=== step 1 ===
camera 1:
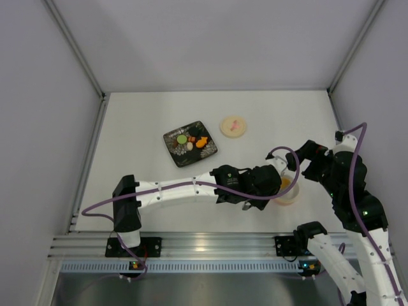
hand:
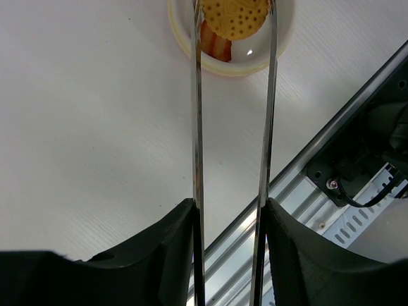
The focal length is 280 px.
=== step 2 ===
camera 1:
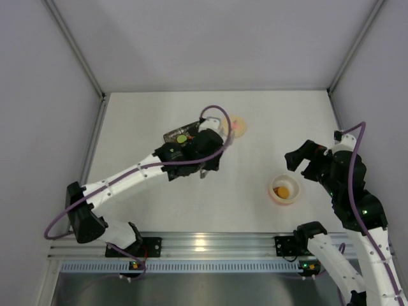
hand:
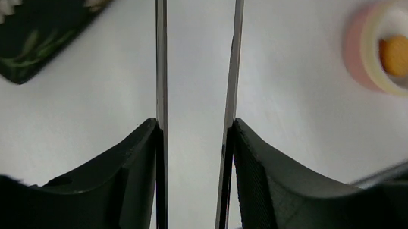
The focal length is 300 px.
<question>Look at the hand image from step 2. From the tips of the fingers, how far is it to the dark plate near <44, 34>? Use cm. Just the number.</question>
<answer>24.2</answer>
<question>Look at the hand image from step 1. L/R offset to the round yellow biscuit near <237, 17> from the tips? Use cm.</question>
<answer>right by 0.6</answer>
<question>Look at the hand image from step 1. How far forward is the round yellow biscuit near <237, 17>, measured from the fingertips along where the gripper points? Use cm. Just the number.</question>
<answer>12.8</answer>
